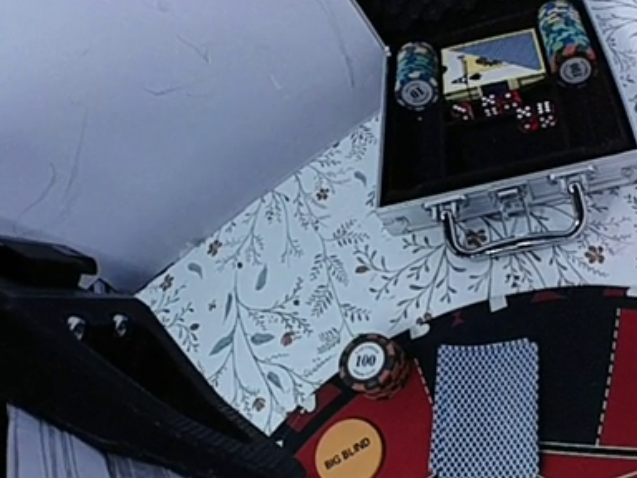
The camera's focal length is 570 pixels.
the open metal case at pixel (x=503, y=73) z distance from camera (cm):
45.0
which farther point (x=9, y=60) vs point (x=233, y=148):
point (x=233, y=148)
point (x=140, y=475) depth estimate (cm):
10.3
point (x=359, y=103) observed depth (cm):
60.9
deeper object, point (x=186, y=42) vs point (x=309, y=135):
point (x=309, y=135)
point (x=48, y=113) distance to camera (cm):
50.0
